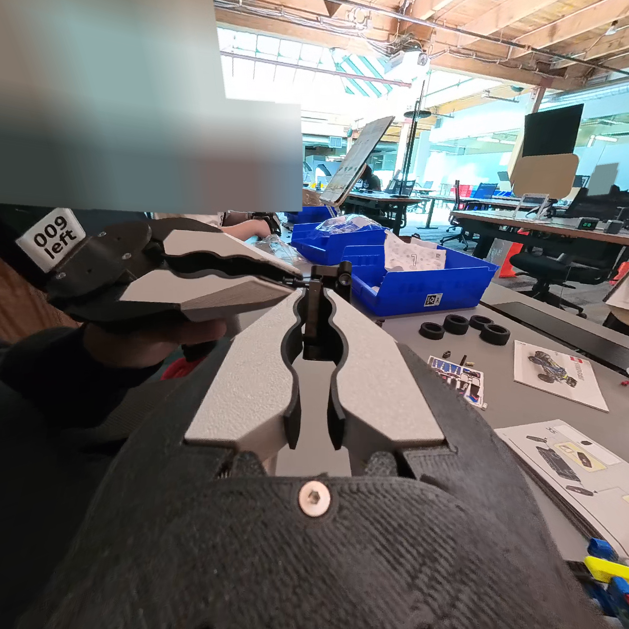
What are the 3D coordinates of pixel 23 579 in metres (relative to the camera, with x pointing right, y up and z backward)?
(-0.150, -0.137, -0.136)

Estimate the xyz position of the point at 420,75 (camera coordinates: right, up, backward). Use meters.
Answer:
(1.736, 3.908, -4.309)

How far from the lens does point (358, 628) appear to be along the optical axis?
37 mm

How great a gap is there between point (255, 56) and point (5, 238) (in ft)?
22.530

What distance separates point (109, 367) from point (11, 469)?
78mm

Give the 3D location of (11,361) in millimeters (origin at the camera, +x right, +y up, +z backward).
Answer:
(-229, -36, -200)

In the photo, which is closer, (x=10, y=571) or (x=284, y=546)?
(x=284, y=546)

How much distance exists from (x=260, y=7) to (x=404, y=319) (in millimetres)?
5570

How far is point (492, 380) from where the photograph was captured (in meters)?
0.394

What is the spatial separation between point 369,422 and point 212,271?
0.417 ft

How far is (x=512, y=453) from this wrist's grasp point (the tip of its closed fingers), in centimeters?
29.9

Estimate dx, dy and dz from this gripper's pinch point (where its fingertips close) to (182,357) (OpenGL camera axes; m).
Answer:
(-0.229, -0.089, -0.304)

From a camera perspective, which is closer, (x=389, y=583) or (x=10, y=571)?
(x=389, y=583)

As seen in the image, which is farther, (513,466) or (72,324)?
(72,324)

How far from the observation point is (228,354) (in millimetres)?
89

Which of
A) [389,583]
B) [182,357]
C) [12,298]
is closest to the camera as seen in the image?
[389,583]

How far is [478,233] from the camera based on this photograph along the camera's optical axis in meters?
2.069

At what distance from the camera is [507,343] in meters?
0.485

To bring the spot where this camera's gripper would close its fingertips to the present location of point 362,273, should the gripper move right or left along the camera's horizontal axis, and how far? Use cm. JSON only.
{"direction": "right", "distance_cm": 13.0}

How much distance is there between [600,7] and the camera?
154.21 inches

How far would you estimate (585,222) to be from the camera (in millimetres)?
1434

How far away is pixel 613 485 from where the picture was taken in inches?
9.77

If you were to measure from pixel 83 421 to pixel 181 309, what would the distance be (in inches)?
7.64

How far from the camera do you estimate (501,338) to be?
473 millimetres

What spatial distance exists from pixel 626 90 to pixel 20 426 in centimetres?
836.5

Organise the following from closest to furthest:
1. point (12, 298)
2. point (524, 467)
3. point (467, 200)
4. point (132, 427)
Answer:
1. point (524, 467)
2. point (132, 427)
3. point (12, 298)
4. point (467, 200)

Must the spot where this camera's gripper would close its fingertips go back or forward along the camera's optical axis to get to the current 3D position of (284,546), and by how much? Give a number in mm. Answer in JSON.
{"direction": "back", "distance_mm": 109}
